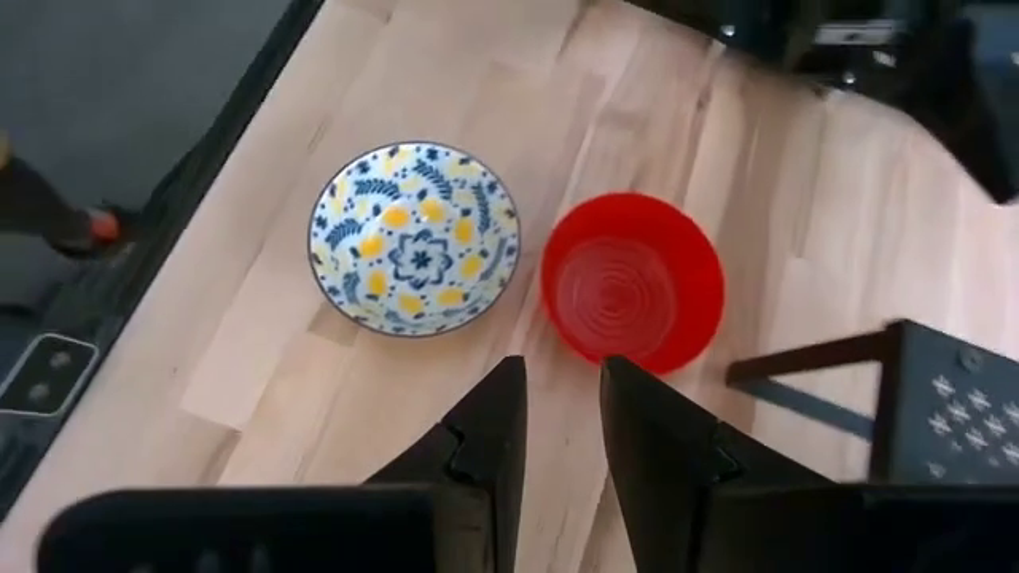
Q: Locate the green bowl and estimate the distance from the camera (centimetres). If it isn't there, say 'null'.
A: null
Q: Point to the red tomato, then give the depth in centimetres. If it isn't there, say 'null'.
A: null
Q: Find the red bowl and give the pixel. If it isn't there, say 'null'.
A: (631,282)
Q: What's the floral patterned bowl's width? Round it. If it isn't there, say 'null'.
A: 12 cm.
